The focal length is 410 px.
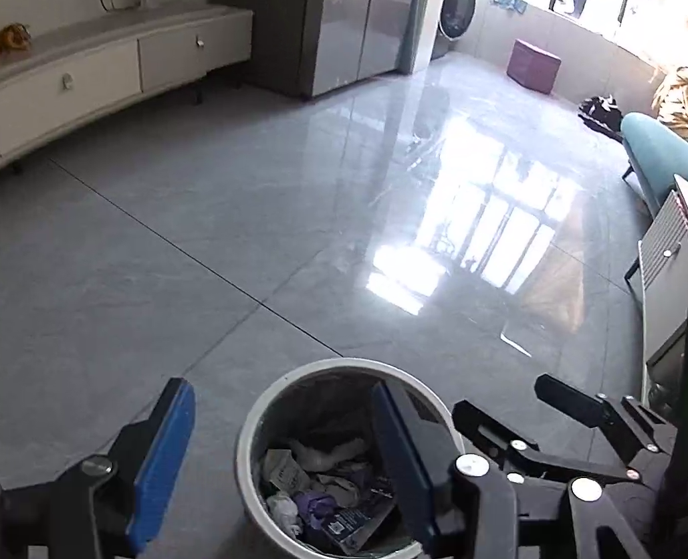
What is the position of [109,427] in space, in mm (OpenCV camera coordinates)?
(-397, 261, 594)

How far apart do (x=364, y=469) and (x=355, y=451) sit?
0.030m

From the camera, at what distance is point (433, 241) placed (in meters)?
1.128

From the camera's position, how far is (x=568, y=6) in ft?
8.639

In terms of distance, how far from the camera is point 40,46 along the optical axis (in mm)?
858

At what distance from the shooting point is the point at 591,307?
107.3 cm

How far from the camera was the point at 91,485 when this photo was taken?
0.071 meters

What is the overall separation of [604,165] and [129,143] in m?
2.432

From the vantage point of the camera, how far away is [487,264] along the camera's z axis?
1103mm

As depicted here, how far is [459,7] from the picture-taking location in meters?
2.454

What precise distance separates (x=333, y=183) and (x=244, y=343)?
0.639 meters

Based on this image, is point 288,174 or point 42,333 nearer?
point 42,333

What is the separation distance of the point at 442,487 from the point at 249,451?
0.343m

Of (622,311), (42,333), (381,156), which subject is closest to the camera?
(42,333)

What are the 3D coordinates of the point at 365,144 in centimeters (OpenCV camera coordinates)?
(8.8, -49.6, 146.7)

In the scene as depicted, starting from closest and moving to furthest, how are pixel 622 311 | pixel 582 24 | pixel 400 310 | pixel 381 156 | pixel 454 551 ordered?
pixel 454 551 < pixel 400 310 < pixel 622 311 < pixel 381 156 < pixel 582 24

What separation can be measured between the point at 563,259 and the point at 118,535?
1.383 metres

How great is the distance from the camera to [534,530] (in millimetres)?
76

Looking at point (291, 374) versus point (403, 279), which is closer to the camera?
point (291, 374)

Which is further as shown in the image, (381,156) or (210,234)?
(381,156)

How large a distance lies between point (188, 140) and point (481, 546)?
4.751 feet

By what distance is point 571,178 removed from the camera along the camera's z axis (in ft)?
5.606

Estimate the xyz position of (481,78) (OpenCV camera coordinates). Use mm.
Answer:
(1057, -1460, 2661)
